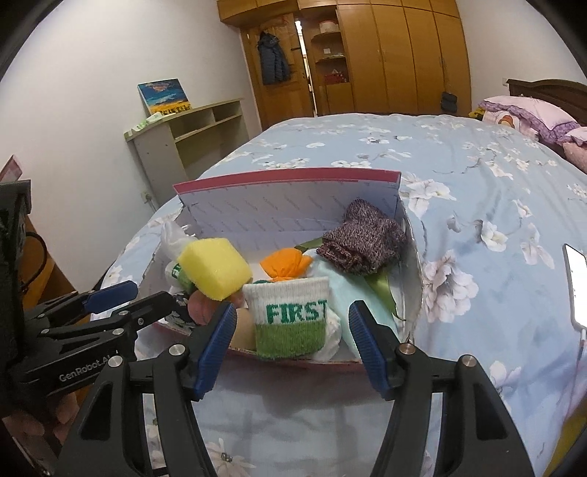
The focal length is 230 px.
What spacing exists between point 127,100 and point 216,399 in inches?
70.58

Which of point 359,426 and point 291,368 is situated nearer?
point 359,426

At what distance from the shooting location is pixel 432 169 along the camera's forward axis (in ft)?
1.309

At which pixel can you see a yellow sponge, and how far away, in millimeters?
[217, 268], 193 millimeters

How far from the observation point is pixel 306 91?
2607mm

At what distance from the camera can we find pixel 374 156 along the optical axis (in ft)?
1.554

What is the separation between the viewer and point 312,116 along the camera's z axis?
2.852 metres

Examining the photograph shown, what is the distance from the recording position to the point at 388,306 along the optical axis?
6.93 inches

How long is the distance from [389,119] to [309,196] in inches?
41.28

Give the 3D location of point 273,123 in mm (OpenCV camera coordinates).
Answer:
(-317, -1896, 3116)

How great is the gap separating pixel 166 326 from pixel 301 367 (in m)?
0.127

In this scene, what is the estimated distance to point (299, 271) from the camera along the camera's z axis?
0.198 m

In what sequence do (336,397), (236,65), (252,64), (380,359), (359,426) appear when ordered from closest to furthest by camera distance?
(380,359), (359,426), (336,397), (236,65), (252,64)

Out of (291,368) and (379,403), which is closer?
(379,403)

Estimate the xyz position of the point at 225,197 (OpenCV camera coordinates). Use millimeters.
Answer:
(-85, -62, 268)

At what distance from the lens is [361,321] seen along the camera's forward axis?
9.7 centimetres

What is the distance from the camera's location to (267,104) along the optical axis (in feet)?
9.590

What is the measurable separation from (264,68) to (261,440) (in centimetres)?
352.9

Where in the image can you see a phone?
(576, 286)

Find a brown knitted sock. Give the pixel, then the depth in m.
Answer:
[363, 239], 0.187 m
